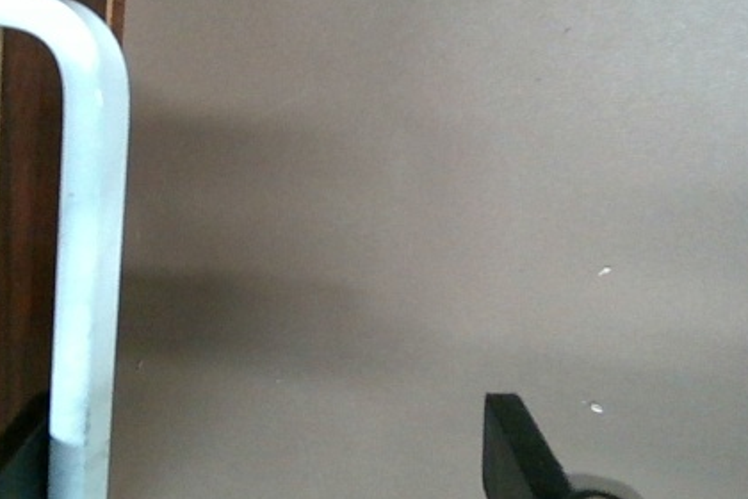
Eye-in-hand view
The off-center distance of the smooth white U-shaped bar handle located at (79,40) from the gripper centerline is 0.03m to the left.
